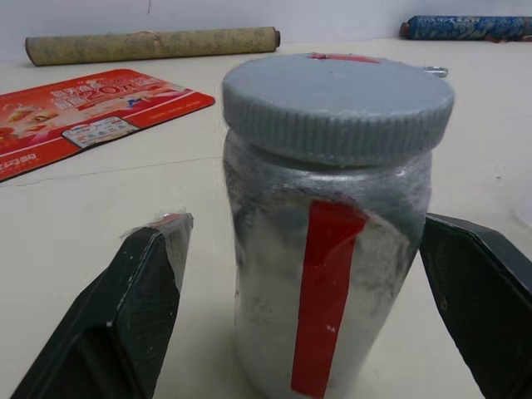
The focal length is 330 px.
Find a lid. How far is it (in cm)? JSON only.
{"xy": [331, 110], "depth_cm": 5.5}
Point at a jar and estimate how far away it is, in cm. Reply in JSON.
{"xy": [333, 135], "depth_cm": 5.5}
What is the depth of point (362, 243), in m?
0.07
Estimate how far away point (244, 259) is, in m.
0.08
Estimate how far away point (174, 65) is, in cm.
51.7
